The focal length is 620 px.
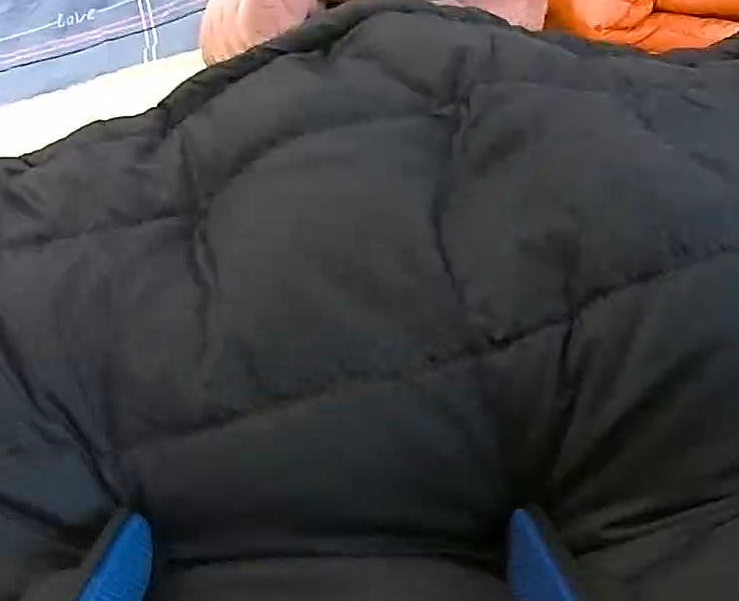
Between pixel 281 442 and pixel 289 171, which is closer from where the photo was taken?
pixel 281 442

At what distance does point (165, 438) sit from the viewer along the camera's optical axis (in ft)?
0.37

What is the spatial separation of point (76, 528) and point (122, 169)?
0.09 m

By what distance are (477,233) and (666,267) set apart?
0.137ft

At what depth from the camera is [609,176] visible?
0.13m

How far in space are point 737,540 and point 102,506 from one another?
132 millimetres

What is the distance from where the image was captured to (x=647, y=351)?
115 millimetres

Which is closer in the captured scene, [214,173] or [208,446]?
[208,446]

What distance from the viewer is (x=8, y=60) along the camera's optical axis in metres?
0.81

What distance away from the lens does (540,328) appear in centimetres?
11.9

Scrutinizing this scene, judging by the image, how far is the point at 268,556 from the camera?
0.371 feet

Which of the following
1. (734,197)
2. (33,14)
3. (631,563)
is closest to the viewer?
(631,563)

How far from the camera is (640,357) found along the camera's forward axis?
0.376ft

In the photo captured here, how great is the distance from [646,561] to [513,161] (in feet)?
0.30

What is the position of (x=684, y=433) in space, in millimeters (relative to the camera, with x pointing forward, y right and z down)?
(114, 66, 26)

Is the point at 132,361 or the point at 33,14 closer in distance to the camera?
the point at 132,361

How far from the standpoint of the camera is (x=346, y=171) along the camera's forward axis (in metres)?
0.14

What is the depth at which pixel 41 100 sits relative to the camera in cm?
65.9

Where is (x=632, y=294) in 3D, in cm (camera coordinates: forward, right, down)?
(11.9, 5.4, -0.2)

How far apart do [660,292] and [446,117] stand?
0.223 ft

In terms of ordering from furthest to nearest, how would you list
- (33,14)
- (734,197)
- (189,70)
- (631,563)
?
(33,14), (189,70), (734,197), (631,563)

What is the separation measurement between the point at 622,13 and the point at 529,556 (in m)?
0.41

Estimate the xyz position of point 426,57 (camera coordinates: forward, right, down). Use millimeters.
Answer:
(165, 17, -69)
